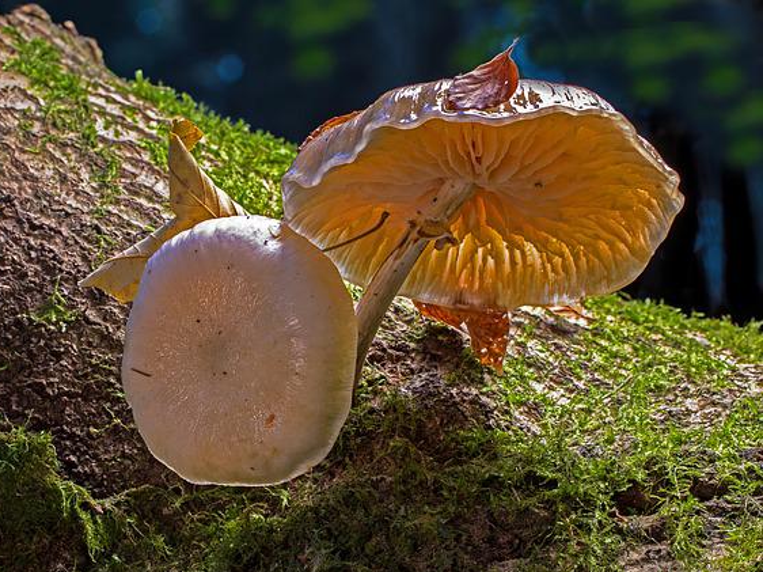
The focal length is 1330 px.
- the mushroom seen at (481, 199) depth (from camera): 275 mm
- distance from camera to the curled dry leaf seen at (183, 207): 266 mm
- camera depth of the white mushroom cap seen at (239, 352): 240 mm
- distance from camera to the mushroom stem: 263 mm
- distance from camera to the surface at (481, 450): 267 mm
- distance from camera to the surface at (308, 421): 236 mm
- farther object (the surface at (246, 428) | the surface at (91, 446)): The surface at (91, 446)
